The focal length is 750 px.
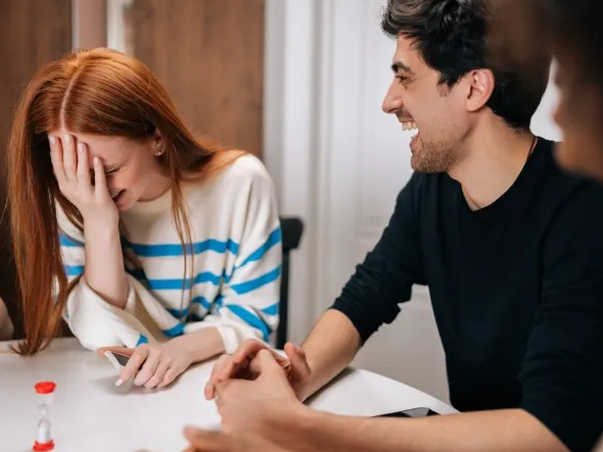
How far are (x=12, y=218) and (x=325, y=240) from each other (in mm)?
1265

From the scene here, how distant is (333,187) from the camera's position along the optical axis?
8.19 ft

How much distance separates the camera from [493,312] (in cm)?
125

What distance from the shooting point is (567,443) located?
3.10 ft

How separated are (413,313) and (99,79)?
150 cm

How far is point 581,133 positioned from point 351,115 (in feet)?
6.66

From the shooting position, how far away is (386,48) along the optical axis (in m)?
2.41

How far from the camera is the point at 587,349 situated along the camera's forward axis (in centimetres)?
100

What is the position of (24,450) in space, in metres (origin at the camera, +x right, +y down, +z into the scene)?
(-0.38, 0.31, 1.04)

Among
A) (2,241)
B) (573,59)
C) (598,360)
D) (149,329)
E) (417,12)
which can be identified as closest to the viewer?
(573,59)

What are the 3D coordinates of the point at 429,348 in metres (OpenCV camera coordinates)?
(0.43, 0.41, 2.55)

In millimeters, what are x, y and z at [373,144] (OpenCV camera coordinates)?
(237, -267, 2461)

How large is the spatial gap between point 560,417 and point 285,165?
1.61 metres

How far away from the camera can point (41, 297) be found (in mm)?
1414

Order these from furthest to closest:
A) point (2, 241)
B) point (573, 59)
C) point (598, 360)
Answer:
1. point (2, 241)
2. point (598, 360)
3. point (573, 59)

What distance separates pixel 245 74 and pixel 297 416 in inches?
62.5

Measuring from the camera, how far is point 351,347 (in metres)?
1.36

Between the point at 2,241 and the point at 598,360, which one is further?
the point at 2,241

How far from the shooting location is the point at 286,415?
3.34ft

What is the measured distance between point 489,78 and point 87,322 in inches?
33.4

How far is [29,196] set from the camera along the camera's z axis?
1.42 metres

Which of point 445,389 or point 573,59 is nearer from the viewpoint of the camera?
point 573,59
